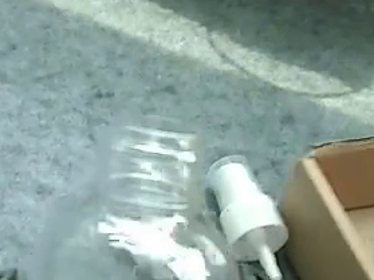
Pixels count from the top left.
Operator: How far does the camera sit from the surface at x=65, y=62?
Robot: I'd say 30.3 cm.
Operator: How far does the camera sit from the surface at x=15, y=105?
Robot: I'd say 27.7 cm.
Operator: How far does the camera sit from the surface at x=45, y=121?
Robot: I'd say 27.4 cm.
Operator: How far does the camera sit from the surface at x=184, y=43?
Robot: I'd say 33.0 cm.
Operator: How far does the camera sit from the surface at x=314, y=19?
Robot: I'd say 36.5 cm.
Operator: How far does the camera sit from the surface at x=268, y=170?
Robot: I'd say 27.9 cm.
